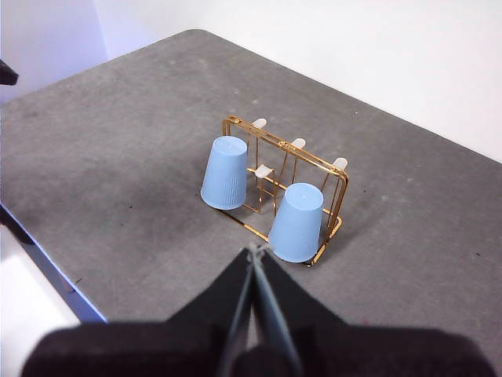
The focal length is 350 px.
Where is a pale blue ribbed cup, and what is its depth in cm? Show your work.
Location: (223, 184)
Edges: (223, 209), (224, 136)
Span in pixels = √((224 - 223)² + (209 - 136)²) = 73 px
Physical span ≈ 12.0 cm
Distance = focal length × physical span / span in pixels = 350 × 12.0 / 73 = 57.5 cm
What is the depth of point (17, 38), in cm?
113.4
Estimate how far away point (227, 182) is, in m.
0.548
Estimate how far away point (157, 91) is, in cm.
89.0
